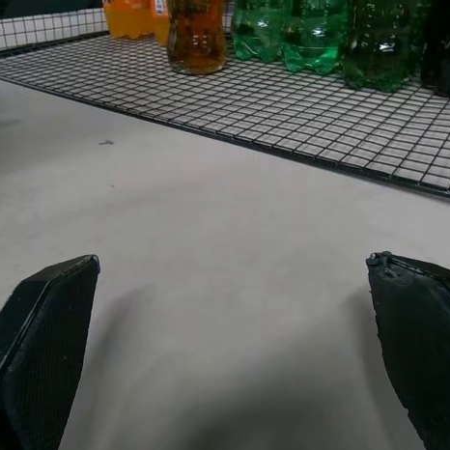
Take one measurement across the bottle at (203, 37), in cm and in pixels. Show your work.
Actual size ≈ 5.0 cm
Edges: (169, 37), (224, 37)
Size in pixels = 224 − 169 = 55 px
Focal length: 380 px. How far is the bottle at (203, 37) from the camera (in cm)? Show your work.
Distance = focal length × actual size / size in pixels = 380 × 5.0 / 55 = 34.5 cm
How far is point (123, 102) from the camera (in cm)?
30.1
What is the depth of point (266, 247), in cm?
14.9
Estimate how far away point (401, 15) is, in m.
0.273
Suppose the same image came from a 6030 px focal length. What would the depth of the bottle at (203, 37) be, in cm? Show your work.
Distance = focal length × actual size / size in pixels = 6030 × 5.0 / 55 = 548.2 cm
